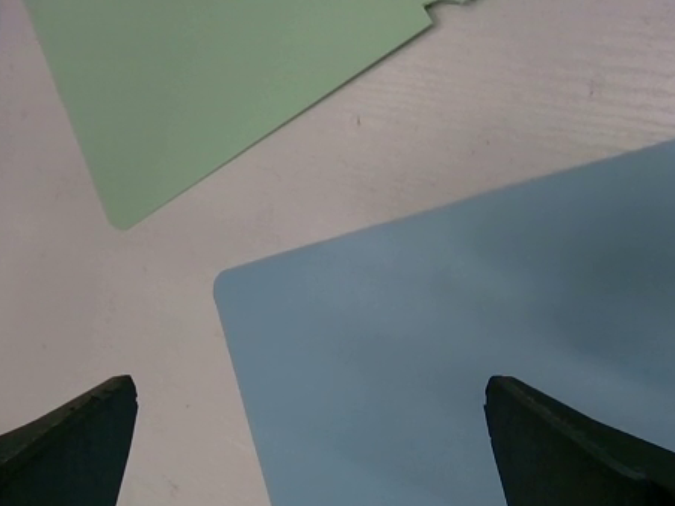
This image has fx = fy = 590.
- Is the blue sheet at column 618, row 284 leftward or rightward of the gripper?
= right
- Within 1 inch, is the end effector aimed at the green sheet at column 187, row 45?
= No
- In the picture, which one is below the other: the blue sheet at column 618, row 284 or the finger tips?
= The finger tips
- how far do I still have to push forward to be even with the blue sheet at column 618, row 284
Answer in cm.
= 5.3
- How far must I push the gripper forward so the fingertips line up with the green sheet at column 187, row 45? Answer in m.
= 0.192
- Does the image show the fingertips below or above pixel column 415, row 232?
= Below
